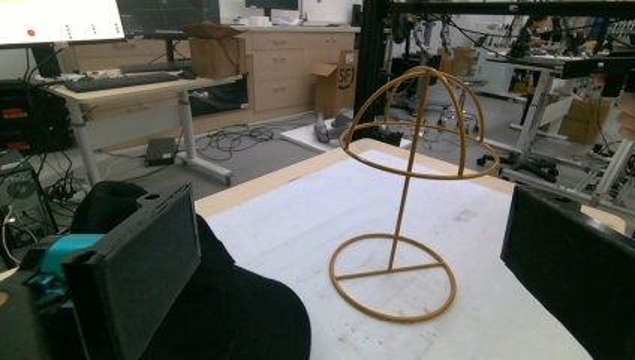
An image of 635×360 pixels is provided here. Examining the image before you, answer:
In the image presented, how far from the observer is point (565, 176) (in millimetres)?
2205

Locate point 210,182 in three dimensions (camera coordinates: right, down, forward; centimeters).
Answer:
(-65.3, 1.4, 197.7)

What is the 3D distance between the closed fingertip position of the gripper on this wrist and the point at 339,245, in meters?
0.369

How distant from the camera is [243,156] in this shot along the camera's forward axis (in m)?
2.380

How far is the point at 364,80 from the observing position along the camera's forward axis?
5.107 ft

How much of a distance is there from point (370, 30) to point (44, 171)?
2.118 metres

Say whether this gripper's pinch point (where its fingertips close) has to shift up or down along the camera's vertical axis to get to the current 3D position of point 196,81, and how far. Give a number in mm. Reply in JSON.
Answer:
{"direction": "up", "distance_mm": 477}

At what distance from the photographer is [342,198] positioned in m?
0.593

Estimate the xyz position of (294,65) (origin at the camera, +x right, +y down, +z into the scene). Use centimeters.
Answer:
(-23.2, -112.9, 320.2)

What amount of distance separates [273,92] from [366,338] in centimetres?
303.3

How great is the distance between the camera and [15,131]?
214.6 cm

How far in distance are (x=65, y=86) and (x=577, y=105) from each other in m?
3.720

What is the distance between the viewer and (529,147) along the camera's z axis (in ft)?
7.402

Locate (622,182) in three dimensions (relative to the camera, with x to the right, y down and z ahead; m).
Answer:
(1.854, 0.014, 1.966)

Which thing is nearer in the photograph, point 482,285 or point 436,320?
point 436,320

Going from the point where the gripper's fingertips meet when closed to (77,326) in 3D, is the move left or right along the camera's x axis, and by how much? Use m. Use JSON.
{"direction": "left", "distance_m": 0.052}

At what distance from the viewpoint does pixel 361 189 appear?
0.628m

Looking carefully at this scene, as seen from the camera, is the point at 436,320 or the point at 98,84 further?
the point at 98,84

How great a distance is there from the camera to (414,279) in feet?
1.360

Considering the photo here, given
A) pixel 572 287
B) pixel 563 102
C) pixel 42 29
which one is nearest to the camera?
pixel 572 287

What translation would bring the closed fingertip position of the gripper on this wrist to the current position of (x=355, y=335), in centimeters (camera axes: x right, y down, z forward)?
(3.0, 15.5, 22.5)

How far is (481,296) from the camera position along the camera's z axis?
393 mm

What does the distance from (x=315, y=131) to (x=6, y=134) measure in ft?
6.974

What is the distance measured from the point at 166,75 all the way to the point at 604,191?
2391 mm

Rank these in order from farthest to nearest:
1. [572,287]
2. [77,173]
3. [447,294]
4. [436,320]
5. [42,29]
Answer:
[77,173] > [42,29] > [447,294] > [436,320] > [572,287]

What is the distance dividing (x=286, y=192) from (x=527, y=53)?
2171 mm

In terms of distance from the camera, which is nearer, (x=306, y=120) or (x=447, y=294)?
(x=447, y=294)
